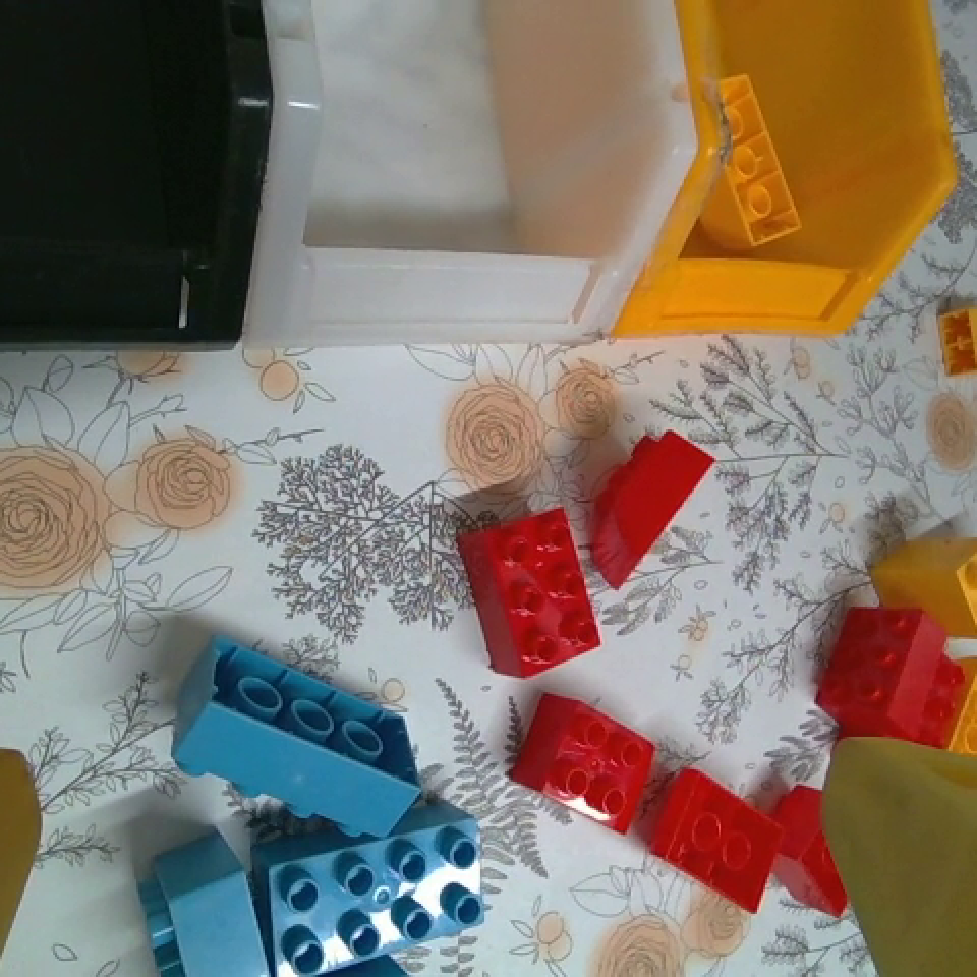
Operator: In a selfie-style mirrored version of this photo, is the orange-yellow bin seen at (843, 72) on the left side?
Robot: Yes
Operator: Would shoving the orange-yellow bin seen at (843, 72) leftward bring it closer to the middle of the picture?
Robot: Yes
